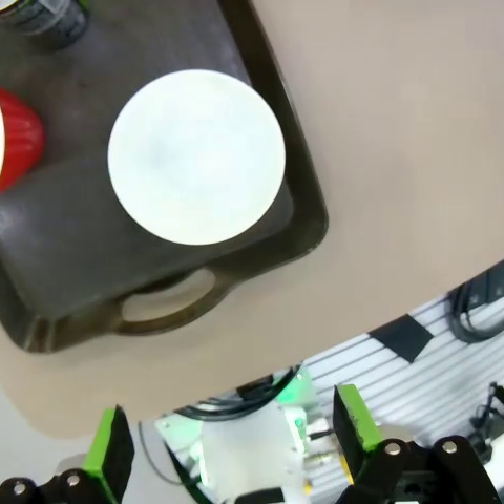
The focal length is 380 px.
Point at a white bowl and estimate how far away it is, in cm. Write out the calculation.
Location: (197, 147)
Edges: (108, 156), (285, 156)
Span in pixels = 285 - 108 = 177 px
Physical span ≈ 11.2 cm
Distance = focal length · physical span / span in pixels = 380 · 11.2 / 177 = 24.0 cm
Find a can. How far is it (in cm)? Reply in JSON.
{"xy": [53, 23], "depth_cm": 19.3}
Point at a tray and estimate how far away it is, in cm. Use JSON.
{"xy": [58, 256], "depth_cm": 30.0}
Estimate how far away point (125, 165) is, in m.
0.230
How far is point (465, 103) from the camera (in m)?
0.285
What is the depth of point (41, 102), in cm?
25.8
